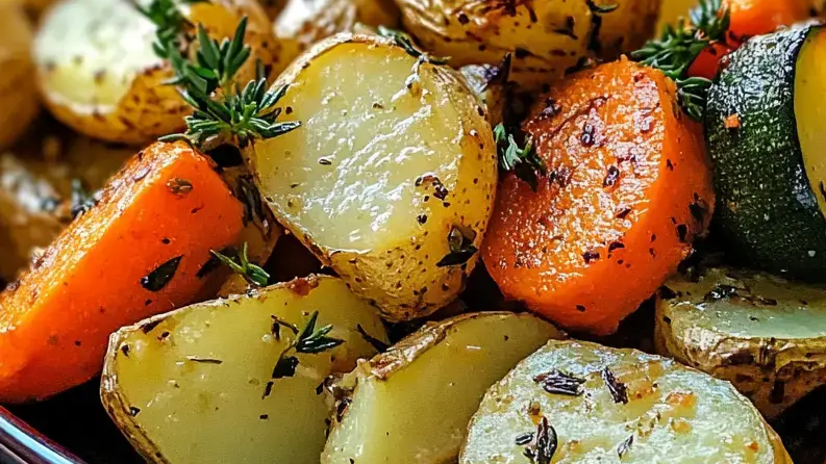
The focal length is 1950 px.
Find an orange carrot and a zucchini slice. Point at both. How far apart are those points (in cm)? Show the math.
Orange carrot: at (601, 199), depth ≈ 28.1 cm
Zucchini slice: at (815, 152), depth ≈ 27.7 cm
Difference in the image plane ≈ 3.1 cm
Depth difference = 28.1 − 27.7 = 0.4 cm
Total distance = √(difference in the image plane² + depth difference²) = √(3.1² + 0.4²) = 3.1 cm
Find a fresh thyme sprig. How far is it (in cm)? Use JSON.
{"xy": [687, 50], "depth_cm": 29.1}
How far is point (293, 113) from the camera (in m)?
0.282
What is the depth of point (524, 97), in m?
0.303
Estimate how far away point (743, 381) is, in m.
0.271
